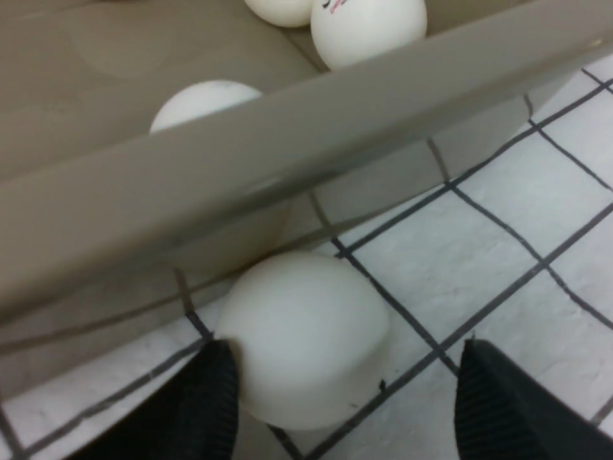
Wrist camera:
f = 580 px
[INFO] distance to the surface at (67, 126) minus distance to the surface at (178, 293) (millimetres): 44
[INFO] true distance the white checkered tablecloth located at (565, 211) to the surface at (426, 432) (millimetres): 97
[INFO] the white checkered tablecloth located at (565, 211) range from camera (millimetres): 196
